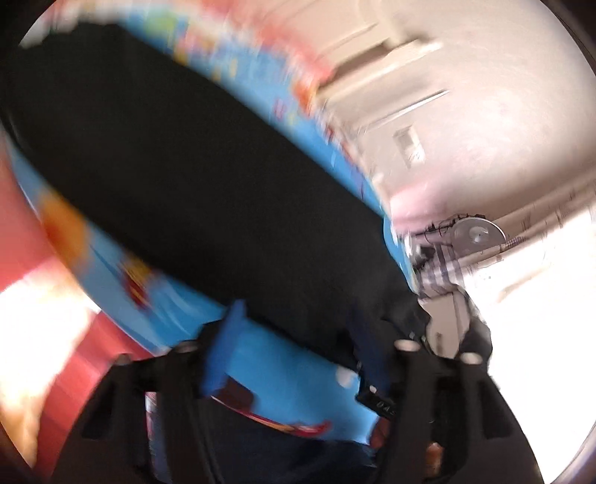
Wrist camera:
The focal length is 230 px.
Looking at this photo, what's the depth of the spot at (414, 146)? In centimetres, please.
It's roughly 87.9 cm from the lens.
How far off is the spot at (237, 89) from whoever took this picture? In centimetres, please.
Roughly 27.0 cm.
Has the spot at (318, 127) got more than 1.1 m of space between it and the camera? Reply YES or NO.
NO
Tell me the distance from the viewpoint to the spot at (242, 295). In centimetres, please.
It's roughly 16.7 cm from the lens.
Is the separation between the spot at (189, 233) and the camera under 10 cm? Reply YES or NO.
NO
